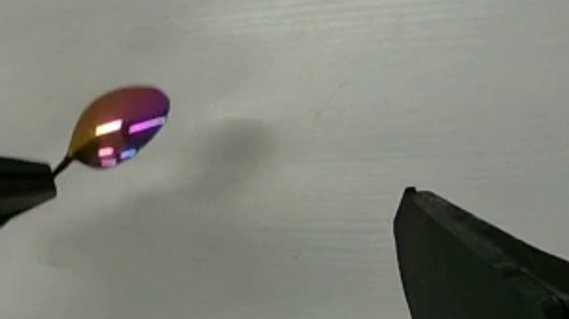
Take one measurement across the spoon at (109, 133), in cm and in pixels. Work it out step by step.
Actual span ≈ 3.2 cm
Edges: (85, 109), (133, 157)
Apparent span = √((133 − 85)² + (157 − 109)²) = 68 px
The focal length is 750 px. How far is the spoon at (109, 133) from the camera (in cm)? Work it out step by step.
Depth = focal length × actual span / apparent span = 750 × 3.2 / 68 = 35.3 cm
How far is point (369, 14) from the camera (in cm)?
34.5
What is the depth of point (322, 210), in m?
0.354
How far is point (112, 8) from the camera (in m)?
0.425
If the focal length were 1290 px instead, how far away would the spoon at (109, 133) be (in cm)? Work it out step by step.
Depth = focal length × actual span / apparent span = 1290 × 3.2 / 68 = 60.7 cm
